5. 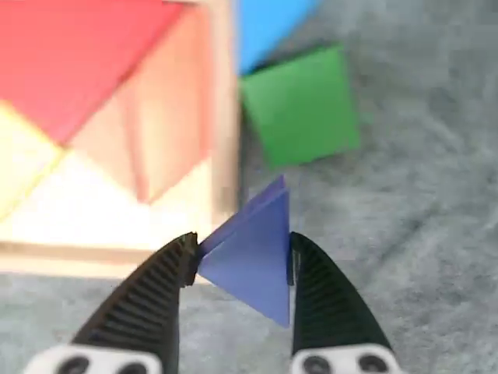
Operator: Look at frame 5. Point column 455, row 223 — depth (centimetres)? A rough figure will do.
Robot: 15 cm
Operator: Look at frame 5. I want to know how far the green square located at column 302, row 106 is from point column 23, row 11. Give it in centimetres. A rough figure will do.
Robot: 9 cm
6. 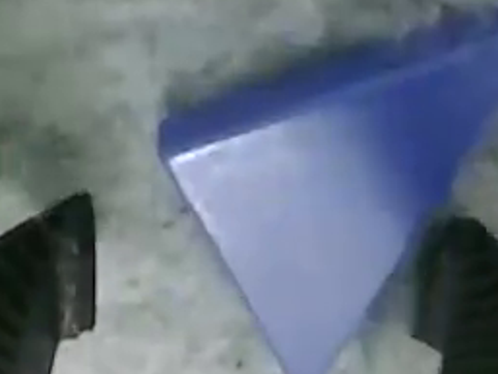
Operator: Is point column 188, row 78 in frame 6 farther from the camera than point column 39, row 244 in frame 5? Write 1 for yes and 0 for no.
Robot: 0
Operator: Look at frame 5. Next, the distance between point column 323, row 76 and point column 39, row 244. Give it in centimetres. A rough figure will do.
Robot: 14 cm
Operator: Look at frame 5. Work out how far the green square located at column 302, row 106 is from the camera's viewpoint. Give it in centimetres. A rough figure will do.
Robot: 12 cm
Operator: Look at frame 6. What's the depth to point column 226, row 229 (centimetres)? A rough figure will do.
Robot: 12 cm
